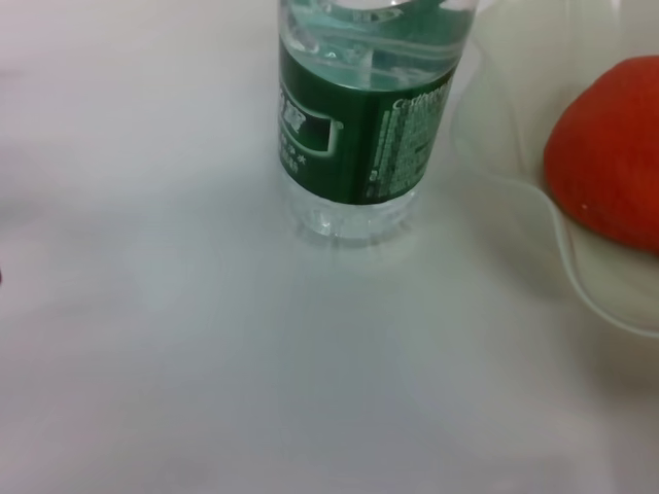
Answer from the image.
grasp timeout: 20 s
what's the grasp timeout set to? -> The grasp timeout is 20 s.
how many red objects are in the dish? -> There is one red object visible in the dish.
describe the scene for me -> A clear plastic bottle with a dark green label stands on a pale, smooth surface, with its top cut off by the frame. To its right is a whitish dish with a wavy rim holding a rounded red object, both partly out of view.
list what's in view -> A clear bottle with a green label, a whitish wavy-rimmed dish, a rounded red object and a pale tabletop.
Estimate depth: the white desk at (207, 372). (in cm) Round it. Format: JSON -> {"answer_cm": 22}
